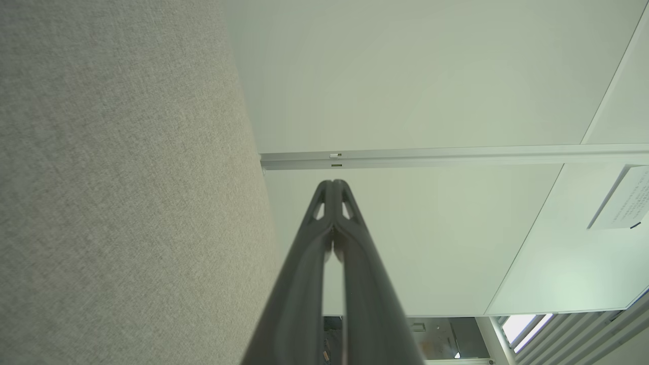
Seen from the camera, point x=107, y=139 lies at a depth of 0.146 m.
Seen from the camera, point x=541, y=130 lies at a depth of 0.662 m.
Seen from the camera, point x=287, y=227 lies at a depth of 0.967 m.
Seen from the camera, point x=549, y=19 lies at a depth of 0.520 m.
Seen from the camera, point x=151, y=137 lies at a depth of 0.180 m.
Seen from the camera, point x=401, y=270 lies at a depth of 1.045 m.
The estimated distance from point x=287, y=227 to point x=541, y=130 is 0.866 m.
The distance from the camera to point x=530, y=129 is 0.662 m.
